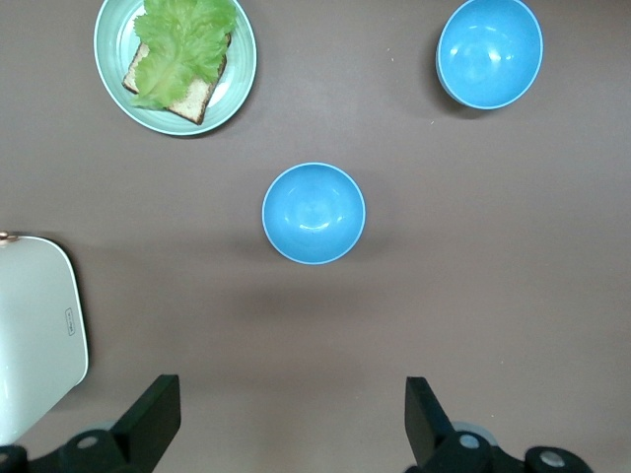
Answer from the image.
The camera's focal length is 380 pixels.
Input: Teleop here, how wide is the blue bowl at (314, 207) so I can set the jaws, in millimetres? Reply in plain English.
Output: The blue bowl at (314, 207) measures 135 mm across.
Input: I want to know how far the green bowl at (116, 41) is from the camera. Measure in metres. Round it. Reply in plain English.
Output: The green bowl at (116, 41) has a depth from the camera of 0.48 m.
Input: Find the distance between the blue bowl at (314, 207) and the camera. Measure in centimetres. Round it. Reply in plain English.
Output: From the viewpoint of this photo, the blue bowl at (314, 207) is 54 cm away.
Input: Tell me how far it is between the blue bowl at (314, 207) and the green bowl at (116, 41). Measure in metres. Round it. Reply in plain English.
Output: The vector from the blue bowl at (314, 207) to the green bowl at (116, 41) has a length of 0.33 m.
